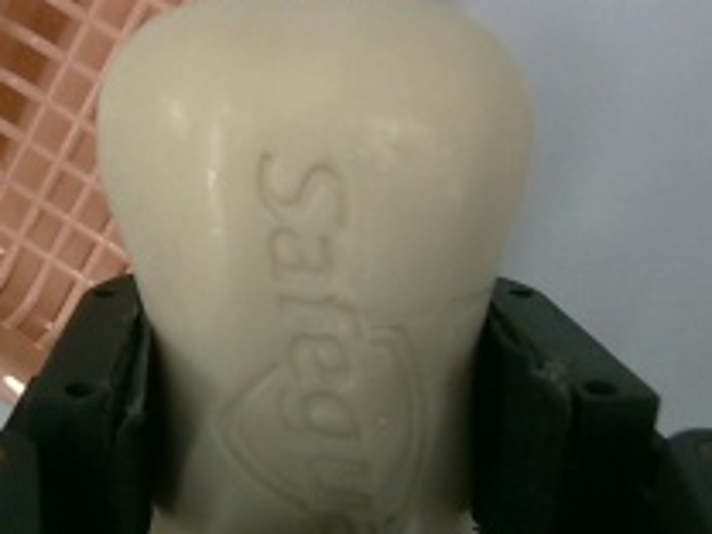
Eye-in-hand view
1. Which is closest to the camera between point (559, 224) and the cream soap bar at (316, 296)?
cream soap bar at (316, 296)
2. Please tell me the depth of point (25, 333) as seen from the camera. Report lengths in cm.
15.3
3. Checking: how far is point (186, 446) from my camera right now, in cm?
7.5
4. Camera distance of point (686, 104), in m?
0.163
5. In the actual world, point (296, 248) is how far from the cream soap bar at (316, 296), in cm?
0.5
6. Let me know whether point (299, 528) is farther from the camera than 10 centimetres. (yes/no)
no
